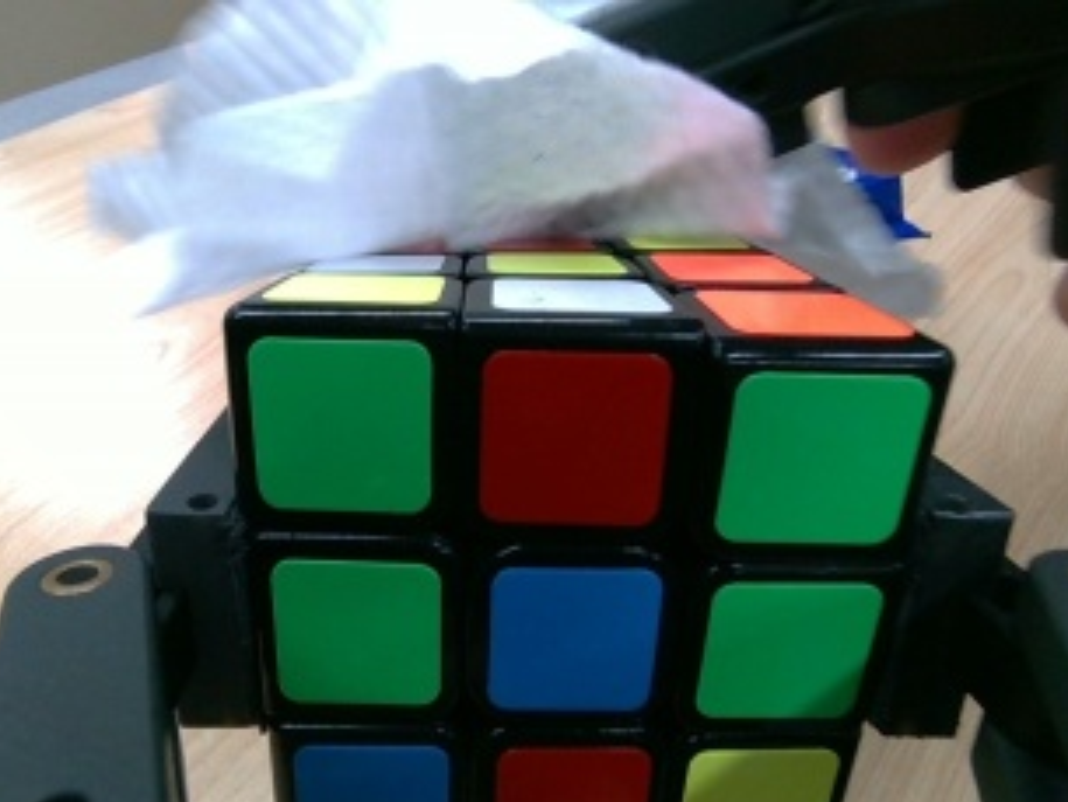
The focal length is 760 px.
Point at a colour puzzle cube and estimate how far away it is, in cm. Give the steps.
Position in the image: (583, 509)
Edge pixels: (250, 539), (905, 539)
Size in the image = 905 - 250 = 655 px
Actual size ≈ 5.9 cm
Depth = focal length · actual size / size in the image = 760 · 5.9 / 655 = 6.8 cm
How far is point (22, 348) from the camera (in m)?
0.29
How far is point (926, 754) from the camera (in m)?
0.16
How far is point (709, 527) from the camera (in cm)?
6.7
